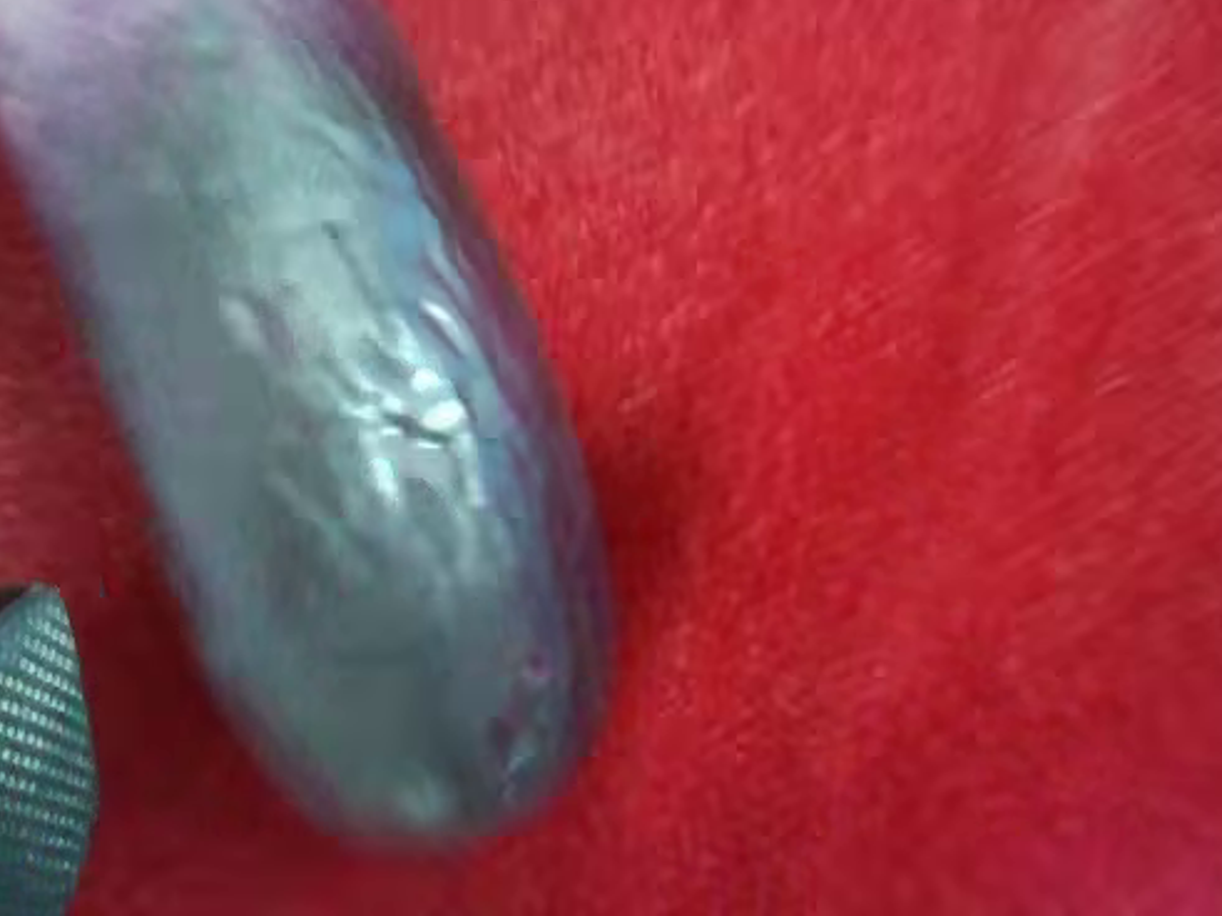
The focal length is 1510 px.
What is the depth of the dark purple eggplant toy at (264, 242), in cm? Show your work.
Actual size ≈ 3.7 cm
Edge pixels: (78, 315), (451, 170)
Size in the image = √((451 - 78)² + (315 - 170)²) = 400 px
Distance = focal length × actual size / size in the image = 1510 × 3.7 / 400 = 14.0 cm
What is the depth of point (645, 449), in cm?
18.5
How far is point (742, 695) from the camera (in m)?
0.191
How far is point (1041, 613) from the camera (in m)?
0.193
